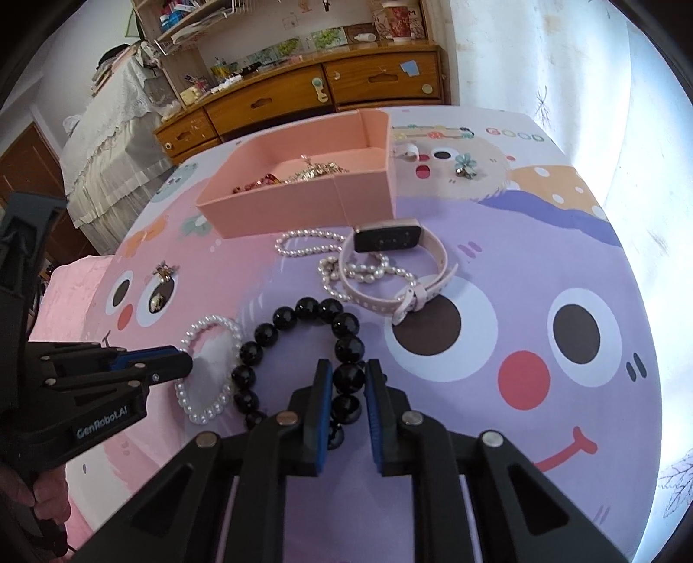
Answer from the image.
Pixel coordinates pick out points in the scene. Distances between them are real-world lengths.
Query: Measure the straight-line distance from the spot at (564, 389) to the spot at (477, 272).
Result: ~9.3 centimetres
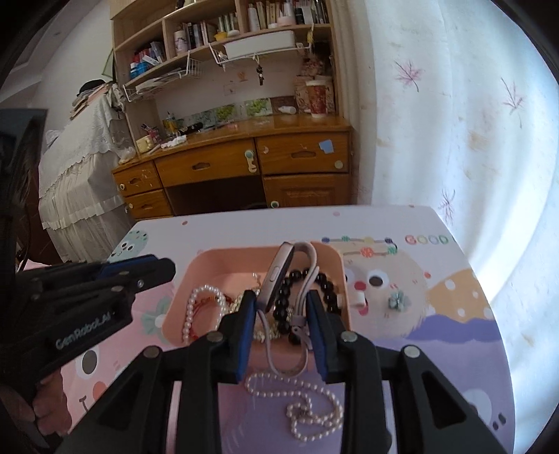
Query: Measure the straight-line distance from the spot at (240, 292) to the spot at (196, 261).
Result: ~6.6 centimetres
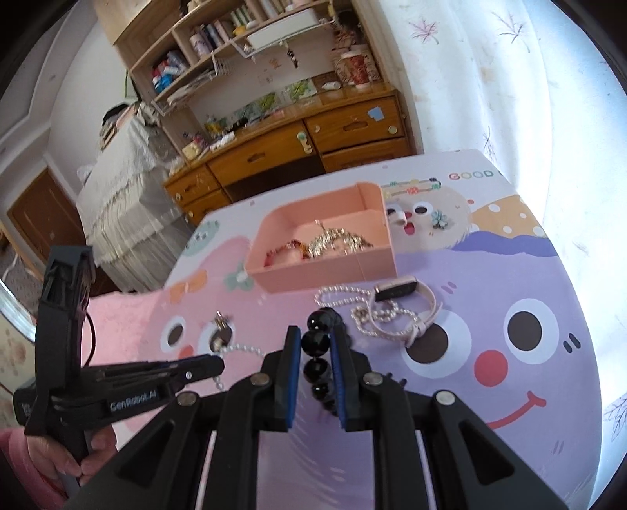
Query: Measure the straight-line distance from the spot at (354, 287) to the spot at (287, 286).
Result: ~8.1 centimetres
